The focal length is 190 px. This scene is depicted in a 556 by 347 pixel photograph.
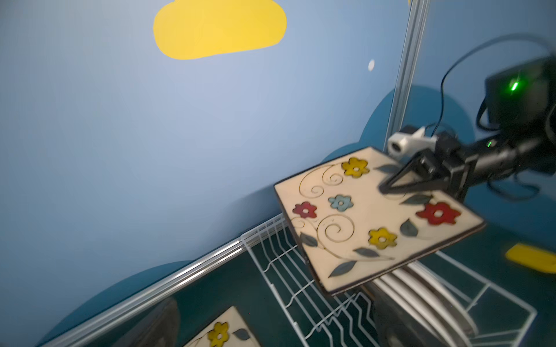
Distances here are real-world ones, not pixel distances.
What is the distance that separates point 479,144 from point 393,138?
11.3cm

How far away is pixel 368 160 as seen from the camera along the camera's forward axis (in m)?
0.356

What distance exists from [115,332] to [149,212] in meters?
0.268

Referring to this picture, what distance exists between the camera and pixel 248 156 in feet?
1.598

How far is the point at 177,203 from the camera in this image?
441 millimetres

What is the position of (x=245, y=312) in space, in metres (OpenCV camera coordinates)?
(-0.067, 0.267, 0.469)

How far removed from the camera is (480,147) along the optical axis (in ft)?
0.823

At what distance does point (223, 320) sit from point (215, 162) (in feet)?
1.111

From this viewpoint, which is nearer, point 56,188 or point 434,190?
point 434,190

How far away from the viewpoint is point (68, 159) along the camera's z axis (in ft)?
1.034

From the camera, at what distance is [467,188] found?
0.851 feet

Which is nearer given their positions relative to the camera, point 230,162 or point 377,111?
point 230,162

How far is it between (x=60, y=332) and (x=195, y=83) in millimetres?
573

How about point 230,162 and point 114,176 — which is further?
point 230,162

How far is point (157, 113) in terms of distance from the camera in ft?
1.150

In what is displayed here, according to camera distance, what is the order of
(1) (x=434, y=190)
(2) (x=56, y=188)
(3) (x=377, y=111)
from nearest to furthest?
(1) (x=434, y=190), (2) (x=56, y=188), (3) (x=377, y=111)

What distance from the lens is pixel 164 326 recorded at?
0.079 metres

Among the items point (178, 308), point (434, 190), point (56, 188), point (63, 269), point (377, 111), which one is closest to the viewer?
point (434, 190)

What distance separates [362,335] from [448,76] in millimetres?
714

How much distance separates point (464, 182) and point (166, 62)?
475 mm

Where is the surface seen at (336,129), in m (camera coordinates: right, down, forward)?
(0.200, -0.188, 0.614)

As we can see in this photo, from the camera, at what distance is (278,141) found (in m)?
0.517

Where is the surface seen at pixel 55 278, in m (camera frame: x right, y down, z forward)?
(-0.425, 0.153, 0.375)
